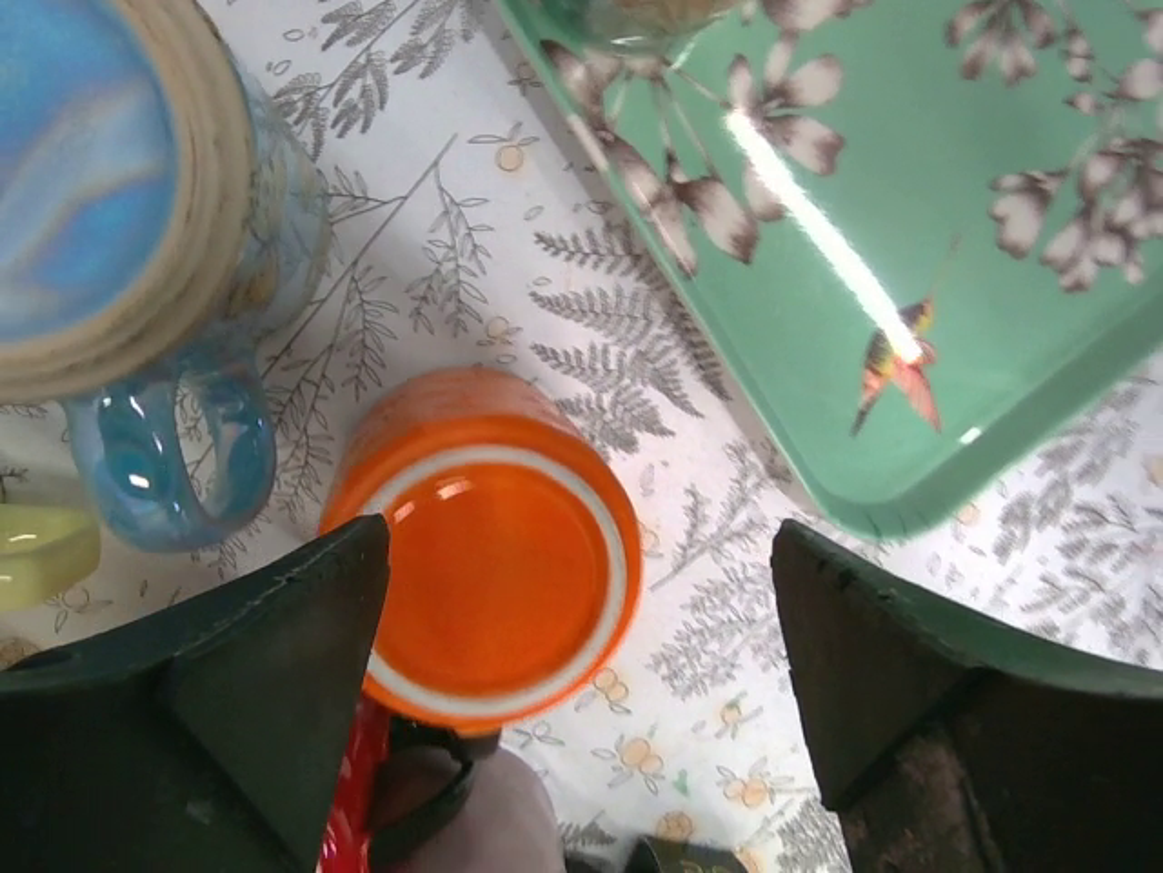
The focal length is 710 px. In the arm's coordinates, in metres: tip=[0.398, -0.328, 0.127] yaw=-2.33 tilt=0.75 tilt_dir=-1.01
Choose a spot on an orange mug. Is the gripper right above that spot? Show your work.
Orange mug: pixel (515, 586)
Going straight down, the gripper lands at: (559, 516)
Error right in the image ~ -0.010 m
Error up in the image ~ -0.018 m
Image right, in the arm's axes = (cos(yaw), sin(yaw)) = (cos(-2.33), sin(-2.33)) = (-0.688, -0.725)
Image up, in the arm's axes = (-sin(yaw), cos(yaw)) = (0.725, -0.688)
Move = error right * image right + error up * image up = -0.010 * (-0.688, -0.725) + (-0.018) * (0.725, -0.688) = (-0.006, 0.020) m
New position = tip + move = (0.398, -0.328) + (-0.006, 0.020) = (0.392, -0.308) m
Distance to move = sqrt((-0.006)**2 + 0.020**2) = 0.021 m
Lined up (within 0.02 m)? 0.021 >= 0.02, so no
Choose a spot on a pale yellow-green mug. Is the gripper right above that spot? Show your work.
Pale yellow-green mug: pixel (49, 544)
Going straight down, the gripper lands at: (559, 516)
Error right in the image ~ -0.128 m
Error up in the image ~ -0.015 m
Image right, in the arm's axes = (cos(yaw), sin(yaw)) = (cos(-2.33), sin(-2.33)) = (-0.688, -0.725)
Image up, in the arm's axes = (-sin(yaw), cos(yaw)) = (0.725, -0.688)
Move = error right * image right + error up * image up = -0.128 * (-0.688, -0.725) + (-0.015) * (0.725, -0.688) = (0.077, 0.103) m
New position = tip + move = (0.398, -0.328) + (0.077, 0.103) = (0.475, -0.225) m
Distance to move = sqrt(0.077**2 + 0.103**2) = 0.129 m
Lined up (within 0.02 m)? 0.129 >= 0.02, so no
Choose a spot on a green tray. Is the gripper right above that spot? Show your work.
Green tray: pixel (898, 199)
Going straight down, the gripper lands at: (559, 516)
Error right in the image ~ 0.144 m
Error up in the image ~ 0.094 m
Image right, in the arm's axes = (cos(yaw), sin(yaw)) = (cos(-2.33), sin(-2.33)) = (-0.688, -0.725)
Image up, in the arm's axes = (-sin(yaw), cos(yaw)) = (0.725, -0.688)
Move = error right * image right + error up * image up = 0.144 * (-0.688, -0.725) + 0.094 * (0.725, -0.688) = (-0.031, -0.169) m
New position = tip + move = (0.398, -0.328) + (-0.031, -0.169) = (0.367, -0.497) m
Distance to move = sqrt((-0.031)**2 + (-0.169)**2) = 0.172 m
Lined up (within 0.02 m)? 0.172 >= 0.02, so no
